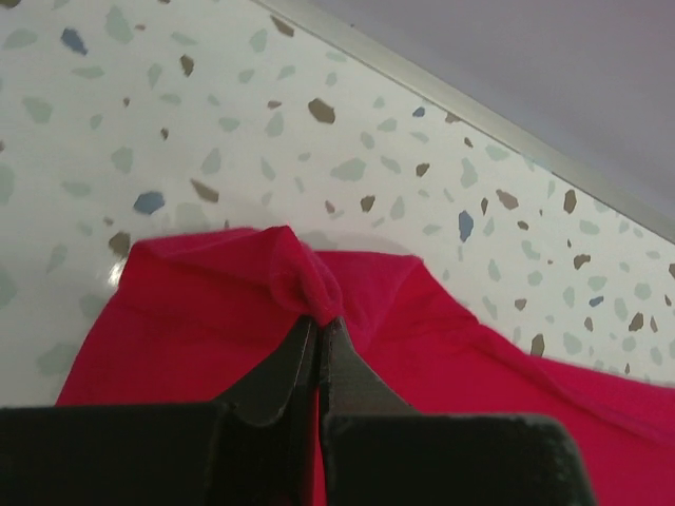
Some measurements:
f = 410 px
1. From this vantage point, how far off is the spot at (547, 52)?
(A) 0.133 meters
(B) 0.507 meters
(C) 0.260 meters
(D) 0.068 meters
(C) 0.260 meters
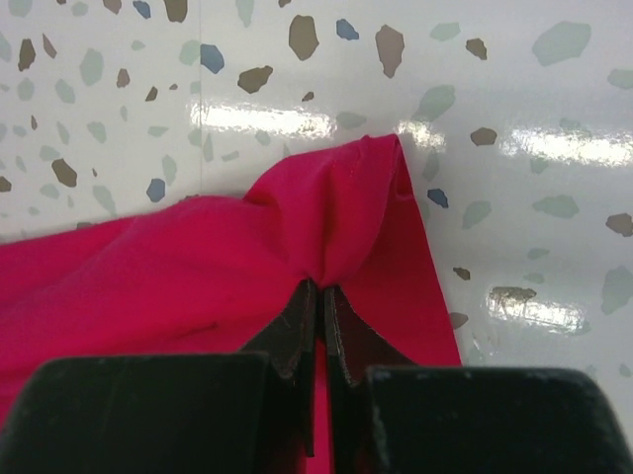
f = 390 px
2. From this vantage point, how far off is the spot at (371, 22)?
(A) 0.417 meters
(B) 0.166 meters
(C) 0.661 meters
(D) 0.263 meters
(B) 0.166 meters
